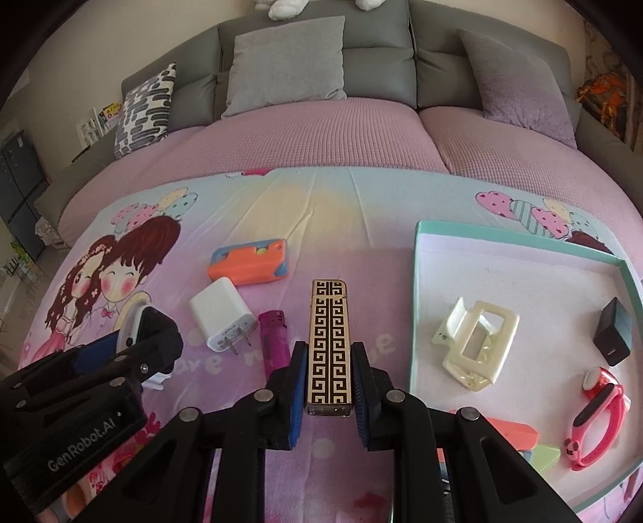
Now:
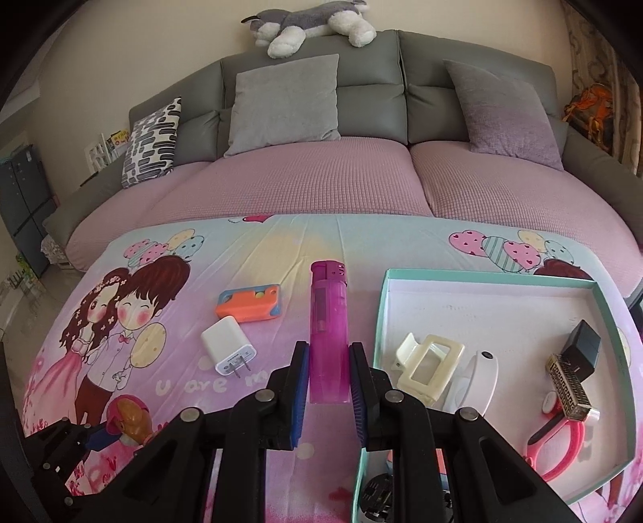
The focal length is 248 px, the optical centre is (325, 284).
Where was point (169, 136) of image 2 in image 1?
[163, 101]
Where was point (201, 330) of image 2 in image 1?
[190, 296]
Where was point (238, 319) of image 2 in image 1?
[235, 281]
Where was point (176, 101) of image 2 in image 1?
[170, 67]
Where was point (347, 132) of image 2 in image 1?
[353, 92]
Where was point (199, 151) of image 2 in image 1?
[195, 115]
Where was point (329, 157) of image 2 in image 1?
[336, 114]
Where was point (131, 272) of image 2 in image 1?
[117, 239]
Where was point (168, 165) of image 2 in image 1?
[162, 131]
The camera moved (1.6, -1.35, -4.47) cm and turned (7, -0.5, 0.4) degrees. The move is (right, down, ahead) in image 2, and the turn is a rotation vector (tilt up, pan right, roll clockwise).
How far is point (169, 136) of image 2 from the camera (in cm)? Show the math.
In image 1: (163, 101)
Lens distortion: too large to triangulate
Depth ~ 78.5 cm
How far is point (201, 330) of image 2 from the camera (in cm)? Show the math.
In image 1: (190, 296)
Lens distortion: too large to triangulate
Depth ~ 24.8 cm
